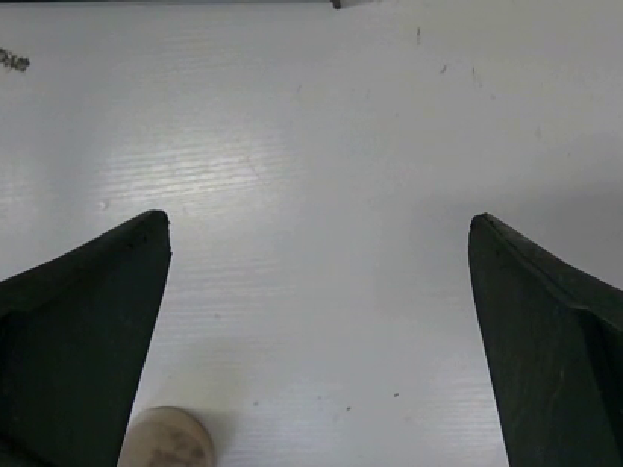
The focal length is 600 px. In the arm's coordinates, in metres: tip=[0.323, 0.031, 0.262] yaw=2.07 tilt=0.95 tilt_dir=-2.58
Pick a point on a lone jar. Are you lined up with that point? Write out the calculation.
Lone jar: at (167, 460)
Spot straight below the gripper: (363, 209)
Gap right in the picture ~ -0.115 m
Gap up in the picture ~ -0.150 m
Picture right, in the arm's axes = (cos(yaw), sin(yaw)) = (cos(2.07), sin(2.07)) = (-0.479, 0.878)
Picture up, in the arm's axes = (-sin(yaw), cos(yaw)) = (-0.878, -0.479)
Move = gap right * picture right + gap up * picture up = -0.115 * (-0.479, 0.878) + (-0.150) * (-0.878, -0.479) = (0.187, -0.029) m
Target = tip + move = (0.323, 0.031) + (0.187, -0.029) = (0.510, 0.002) m
Length of the move = sqrt(0.187**2 + (-0.029)**2) = 0.189 m
Lined up (within 0.02 m)? 0.189 >= 0.02, so no
